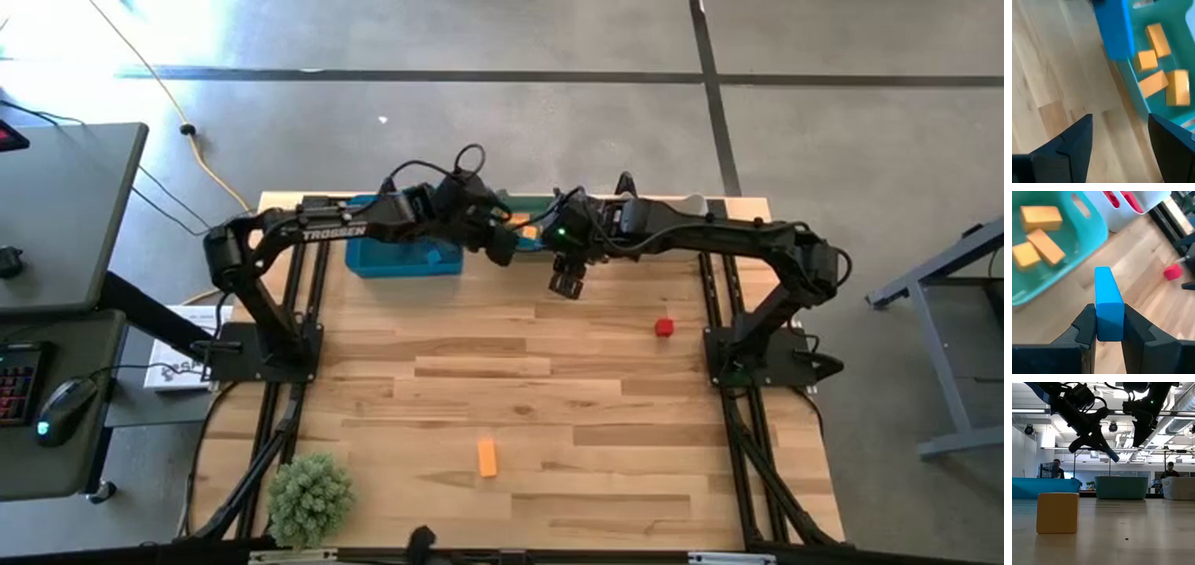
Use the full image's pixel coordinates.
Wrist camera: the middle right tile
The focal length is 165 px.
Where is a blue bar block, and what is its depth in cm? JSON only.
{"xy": [1108, 304], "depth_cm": 8.6}
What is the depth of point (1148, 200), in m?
0.454
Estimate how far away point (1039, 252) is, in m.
0.264
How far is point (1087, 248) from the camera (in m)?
0.293
